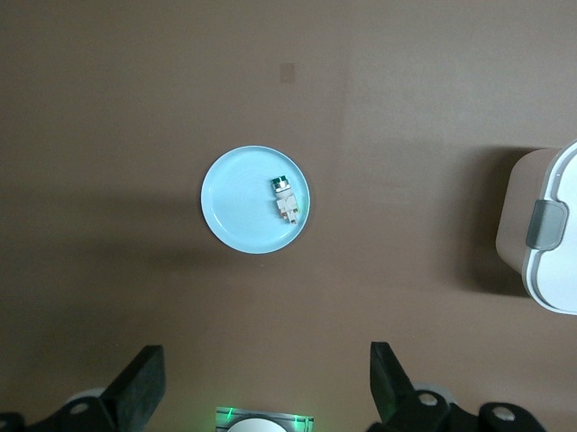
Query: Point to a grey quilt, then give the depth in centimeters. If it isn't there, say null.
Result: null
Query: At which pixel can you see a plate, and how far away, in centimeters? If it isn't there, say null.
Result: (234,202), 60.3cm
